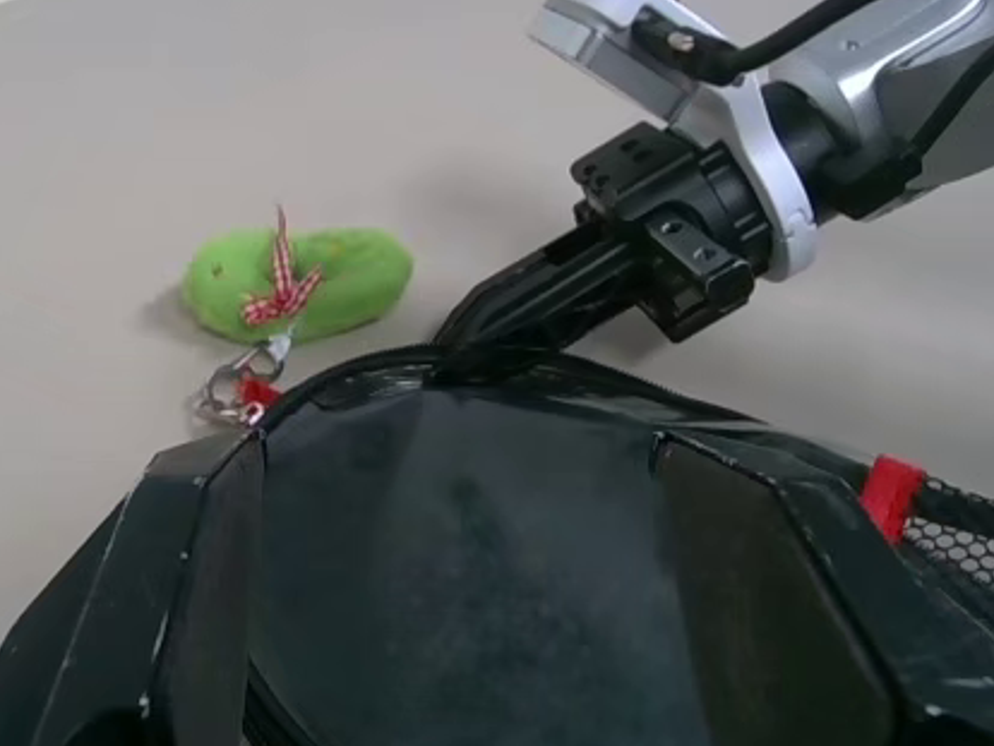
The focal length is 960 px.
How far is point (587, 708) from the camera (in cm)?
22.5
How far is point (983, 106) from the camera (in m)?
0.25
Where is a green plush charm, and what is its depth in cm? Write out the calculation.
Location: (248, 286)
Endpoints: (182, 279), (410, 269)
Span in the image = sqrt((410 - 182)^2 + (279 - 269)^2) = 228 px
Physical span ≈ 7.8 cm
Distance = focal length * physical span / span in the image = 960 * 7.8 / 228 = 32.8 cm
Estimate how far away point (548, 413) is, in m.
0.29
